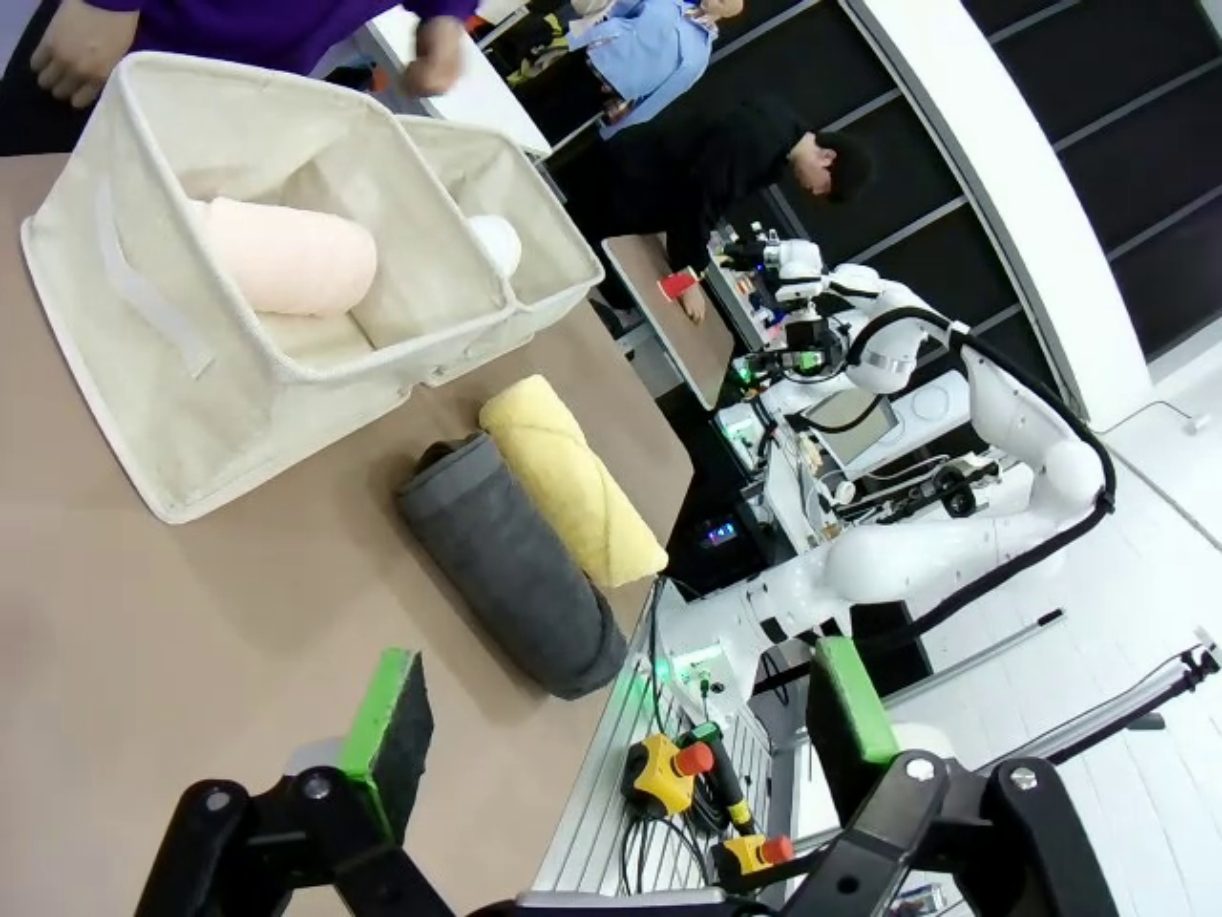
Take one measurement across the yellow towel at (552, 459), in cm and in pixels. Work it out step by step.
Actual size ≈ 20.9 cm
Edge pixels: (506, 391), (634, 578)
Apparent size = √((634 − 506)² + (578 − 391)²) = 227 px
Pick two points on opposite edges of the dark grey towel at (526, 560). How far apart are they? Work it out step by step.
Actual size ≈ 8.2 cm
Edge pixels: (469, 601), (558, 538)
Apparent size = √((558 − 469)² + (601 − 538)²) = 109 px
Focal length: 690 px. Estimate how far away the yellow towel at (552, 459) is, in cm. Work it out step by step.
Depth = focal length × actual size / apparent size = 690 × 20.9 / 227 = 63.5 cm
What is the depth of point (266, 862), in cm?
8.9
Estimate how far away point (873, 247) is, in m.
4.199
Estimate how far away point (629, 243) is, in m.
2.145
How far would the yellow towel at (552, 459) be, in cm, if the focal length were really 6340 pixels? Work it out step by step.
Depth = focal length × actual size / apparent size = 6340 × 20.9 / 227 = 583.7 cm
